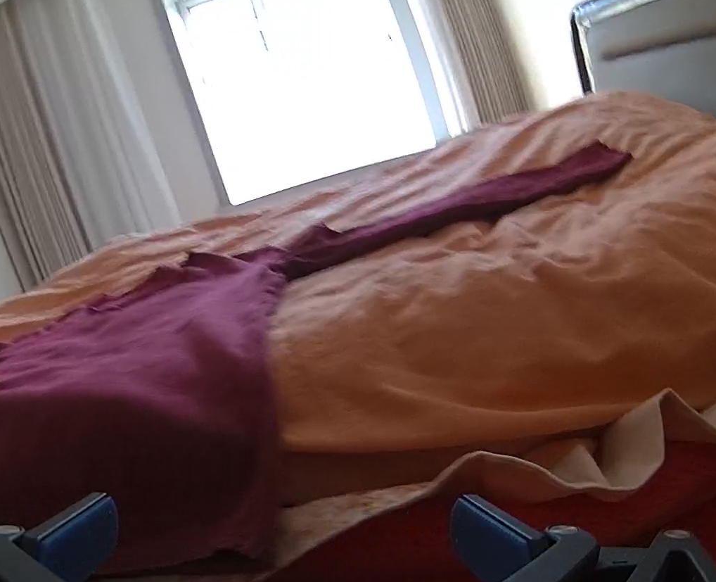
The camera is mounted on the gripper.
- How far do you reckon the spot at pixel (x=243, y=572) is from the spot at pixel (x=354, y=15)? Report lengths in m. Round it.
- 3.7 m
- what is distance of the spot at pixel (x=261, y=27) to the camera
Report lengths in m. Round it.
- 3.3 m
- Report the depth difference of the spot at pixel (x=224, y=109) with respect to the spot at pixel (x=608, y=537). Report lengths in m. Round it.
- 3.1 m
- Find the distance between the spot at pixel (x=601, y=169) and the camera. Report lengths in m. Round it.
- 0.6 m
- Of the spot at pixel (x=228, y=107) and the spot at pixel (x=243, y=572), which lies nearer to the camera?
- the spot at pixel (x=243, y=572)
- What's the distance to the spot at pixel (x=354, y=15) from the camera position? Report lengths in m. Round it.
- 3.3 m
